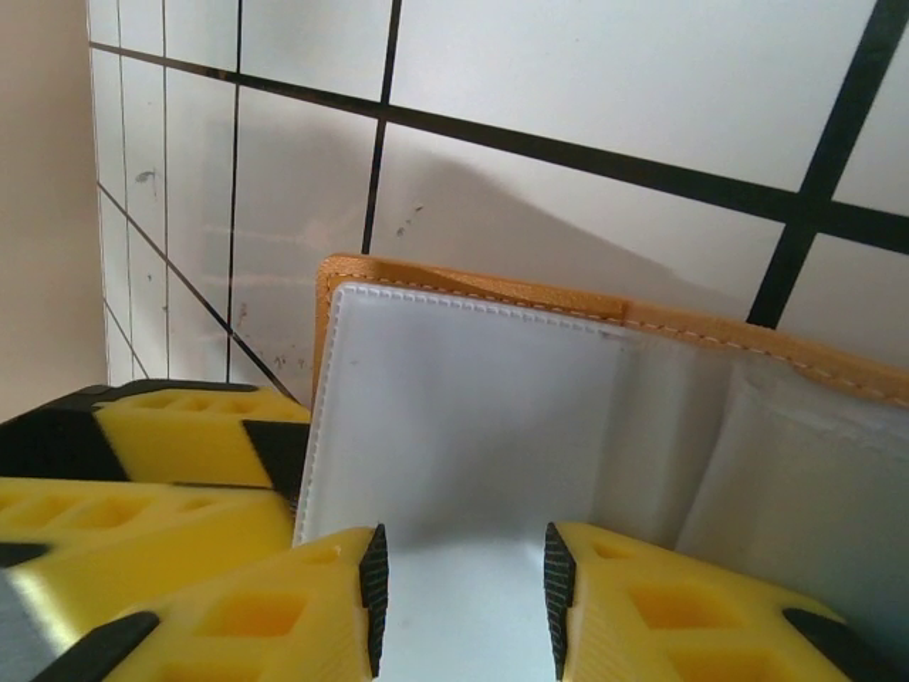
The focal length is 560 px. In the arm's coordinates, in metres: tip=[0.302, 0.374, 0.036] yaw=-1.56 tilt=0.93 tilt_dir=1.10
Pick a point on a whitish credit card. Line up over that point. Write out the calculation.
Whitish credit card: pixel (463, 625)
Spot straight below the gripper: (501, 540)
Gap right in the image ≈ -0.009 m
Gap up in the image ≈ -0.020 m
Image right, in the arm's axes = (cos(yaw), sin(yaw)) = (cos(-1.56), sin(-1.56)) = (0.011, -1.000)
Image up, in the arm's axes = (-sin(yaw), cos(yaw)) = (1.000, 0.011)
Move = gap right × image right + gap up × image up = -0.009 × (0.011, -1.000) + (-0.020) × (1.000, 0.011) = (-0.020, 0.009) m
Goal = tip + move = (0.302, 0.374) + (-0.020, 0.009) = (0.282, 0.383) m
Distance to move = √((-0.020)² + 0.009²) = 0.022 m
Lined up already (within 0.02 m)? 0.022 ≥ 0.02, so no
